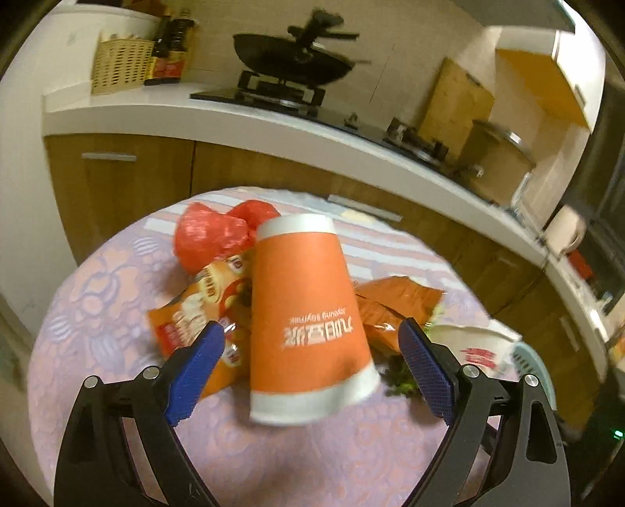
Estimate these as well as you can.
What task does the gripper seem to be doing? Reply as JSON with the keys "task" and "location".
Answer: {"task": "picking up or placing an upside-down paper cup", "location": "kitchen"}
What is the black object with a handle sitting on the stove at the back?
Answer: It is a black frying pan or wok.
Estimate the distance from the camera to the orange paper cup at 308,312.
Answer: 12.3 cm.
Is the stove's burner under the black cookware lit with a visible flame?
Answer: No, no flame is visible.
